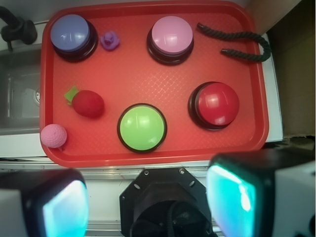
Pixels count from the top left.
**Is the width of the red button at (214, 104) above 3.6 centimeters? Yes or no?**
Yes

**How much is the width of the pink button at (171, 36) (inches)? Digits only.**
3.0

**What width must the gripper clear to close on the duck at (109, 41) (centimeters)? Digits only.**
3.3

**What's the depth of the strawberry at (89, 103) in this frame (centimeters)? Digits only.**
26.9

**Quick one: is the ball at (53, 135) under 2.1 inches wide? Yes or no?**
Yes

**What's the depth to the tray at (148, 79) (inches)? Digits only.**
12.2

